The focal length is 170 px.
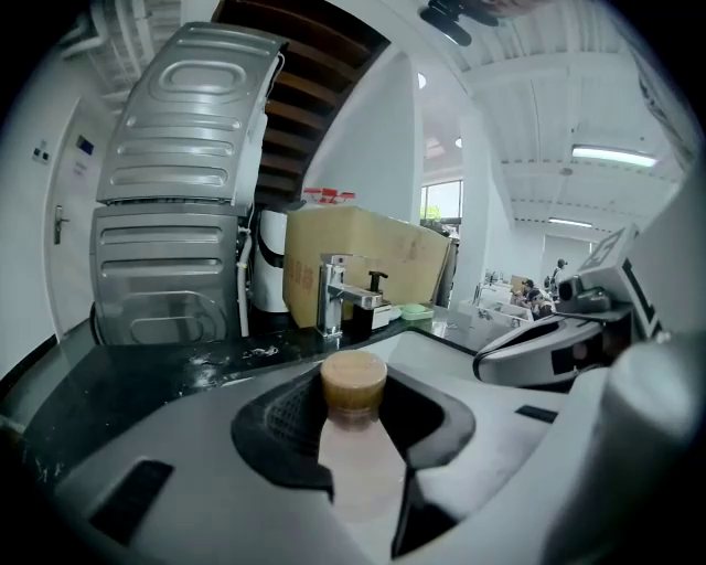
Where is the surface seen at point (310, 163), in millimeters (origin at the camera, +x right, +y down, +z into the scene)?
(-478, -1342, 1607)

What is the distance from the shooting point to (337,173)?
1.378 meters

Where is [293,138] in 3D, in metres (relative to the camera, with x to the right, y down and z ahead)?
(-0.593, -1.454, 1.309)

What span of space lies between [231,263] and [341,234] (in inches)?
14.03

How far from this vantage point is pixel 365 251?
410 millimetres

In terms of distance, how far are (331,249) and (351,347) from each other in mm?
250

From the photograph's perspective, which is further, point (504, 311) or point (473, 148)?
point (473, 148)

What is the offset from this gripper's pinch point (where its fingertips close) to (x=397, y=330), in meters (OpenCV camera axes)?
(0.103, 0.064, 0.294)

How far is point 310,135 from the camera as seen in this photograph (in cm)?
133.0

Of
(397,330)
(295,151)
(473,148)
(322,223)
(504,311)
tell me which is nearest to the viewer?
(397,330)

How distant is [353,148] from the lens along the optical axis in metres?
1.180

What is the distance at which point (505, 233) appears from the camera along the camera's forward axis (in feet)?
11.766

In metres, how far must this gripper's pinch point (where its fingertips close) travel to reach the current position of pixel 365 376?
0.034

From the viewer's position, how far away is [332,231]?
0.426 metres

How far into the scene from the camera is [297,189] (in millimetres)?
1886

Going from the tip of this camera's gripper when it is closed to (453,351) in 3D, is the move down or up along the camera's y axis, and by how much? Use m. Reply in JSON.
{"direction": "down", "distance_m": 0.102}

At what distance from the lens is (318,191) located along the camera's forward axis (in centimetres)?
63.3

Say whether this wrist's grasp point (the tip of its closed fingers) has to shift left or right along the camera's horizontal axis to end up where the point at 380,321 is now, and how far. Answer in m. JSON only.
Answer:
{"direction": "right", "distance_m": 0.055}

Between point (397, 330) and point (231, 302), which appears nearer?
point (397, 330)

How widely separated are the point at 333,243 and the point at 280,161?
1.760 metres

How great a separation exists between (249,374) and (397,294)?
0.455 m

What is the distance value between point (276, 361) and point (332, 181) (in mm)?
1631

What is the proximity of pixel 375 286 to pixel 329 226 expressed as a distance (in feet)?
0.666

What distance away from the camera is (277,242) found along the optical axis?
1.097m

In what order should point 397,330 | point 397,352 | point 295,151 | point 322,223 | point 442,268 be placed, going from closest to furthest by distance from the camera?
1. point 397,352
2. point 397,330
3. point 322,223
4. point 442,268
5. point 295,151

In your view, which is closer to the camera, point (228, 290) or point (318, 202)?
point (228, 290)

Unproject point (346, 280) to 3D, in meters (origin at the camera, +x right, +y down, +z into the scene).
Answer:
(-0.016, -0.007, 0.410)
